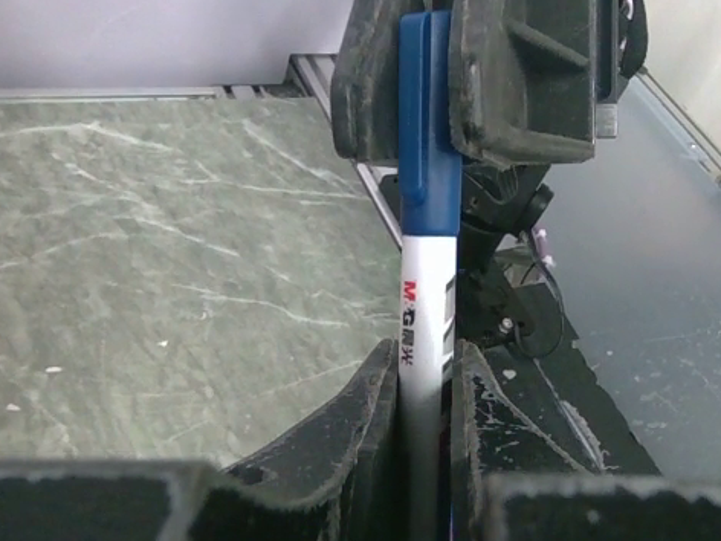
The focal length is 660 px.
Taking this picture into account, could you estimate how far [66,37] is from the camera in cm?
62.3

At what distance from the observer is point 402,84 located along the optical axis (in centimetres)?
11.5

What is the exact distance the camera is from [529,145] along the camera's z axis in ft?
0.477

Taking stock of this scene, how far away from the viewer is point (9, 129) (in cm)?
56.9

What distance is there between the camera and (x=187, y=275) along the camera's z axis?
52.1 centimetres

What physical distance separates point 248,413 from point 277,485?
15.89 inches

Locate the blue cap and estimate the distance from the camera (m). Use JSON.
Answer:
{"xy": [426, 116], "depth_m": 0.112}

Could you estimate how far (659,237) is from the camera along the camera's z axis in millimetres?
709

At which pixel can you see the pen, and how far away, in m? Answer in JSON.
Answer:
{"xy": [423, 346], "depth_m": 0.114}

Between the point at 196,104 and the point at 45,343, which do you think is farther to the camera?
the point at 196,104

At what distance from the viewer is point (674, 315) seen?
631 mm

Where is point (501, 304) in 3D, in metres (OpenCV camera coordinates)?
(0.124, 0.030, 0.563)

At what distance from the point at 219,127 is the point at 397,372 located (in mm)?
556

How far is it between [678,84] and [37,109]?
1356 millimetres

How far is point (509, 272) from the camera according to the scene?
59.9 centimetres

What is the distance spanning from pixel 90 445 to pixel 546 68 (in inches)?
14.77

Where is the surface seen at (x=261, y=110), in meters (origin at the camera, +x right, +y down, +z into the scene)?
(-0.093, -0.156, 0.666)

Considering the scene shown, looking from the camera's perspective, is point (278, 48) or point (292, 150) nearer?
point (292, 150)

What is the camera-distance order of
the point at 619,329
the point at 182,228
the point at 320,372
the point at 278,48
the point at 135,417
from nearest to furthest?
1. the point at 135,417
2. the point at 320,372
3. the point at 182,228
4. the point at 619,329
5. the point at 278,48
